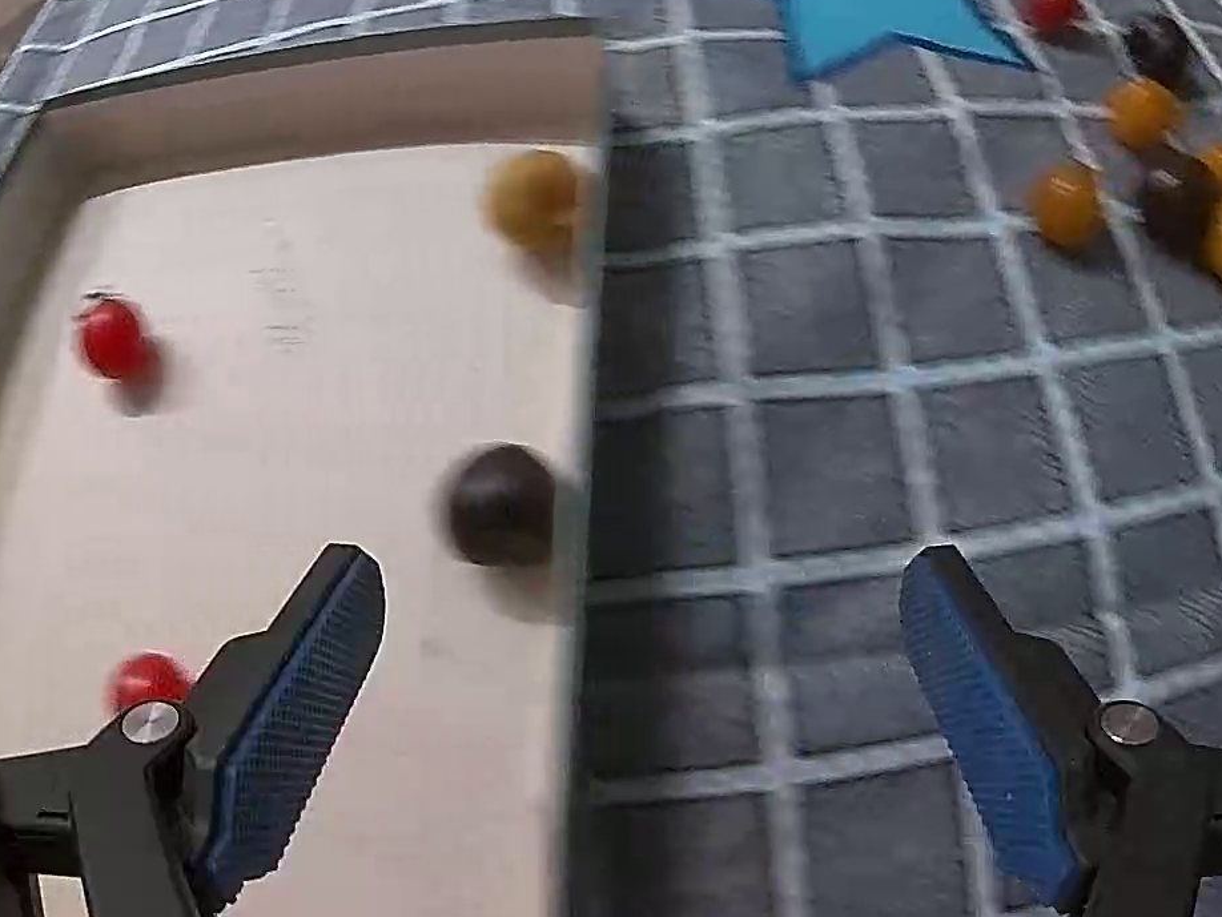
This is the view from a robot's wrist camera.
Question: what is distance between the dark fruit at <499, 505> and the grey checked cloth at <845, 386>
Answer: approx. 3.3 in

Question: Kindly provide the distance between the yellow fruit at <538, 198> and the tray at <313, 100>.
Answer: approx. 3.7 in

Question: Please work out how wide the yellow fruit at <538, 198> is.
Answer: approx. 0.9 in

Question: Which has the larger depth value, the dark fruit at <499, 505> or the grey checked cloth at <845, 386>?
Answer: the grey checked cloth

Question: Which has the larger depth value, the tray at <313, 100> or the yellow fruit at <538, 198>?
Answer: the tray

